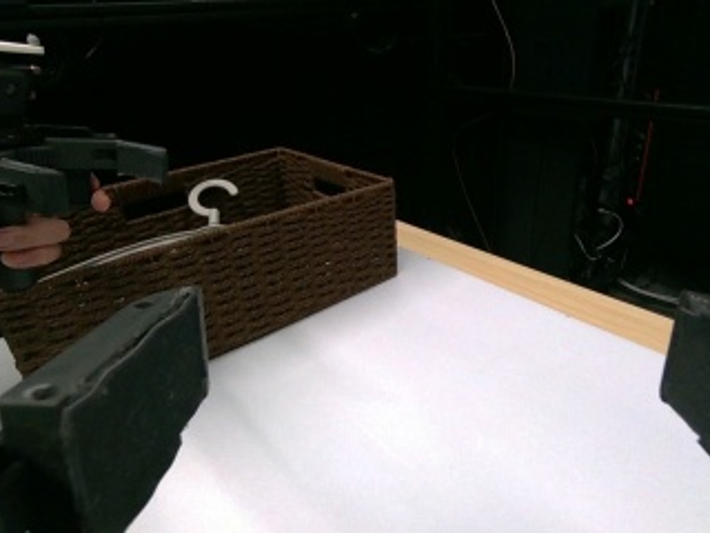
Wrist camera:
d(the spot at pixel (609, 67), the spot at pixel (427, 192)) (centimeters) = 63.0
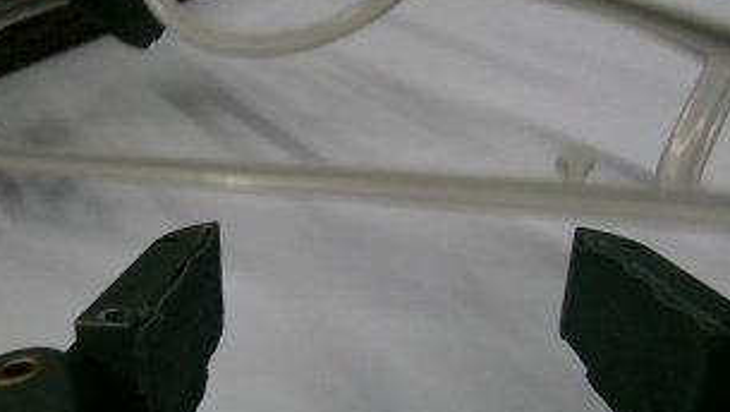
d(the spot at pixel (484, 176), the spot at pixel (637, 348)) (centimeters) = 16.2
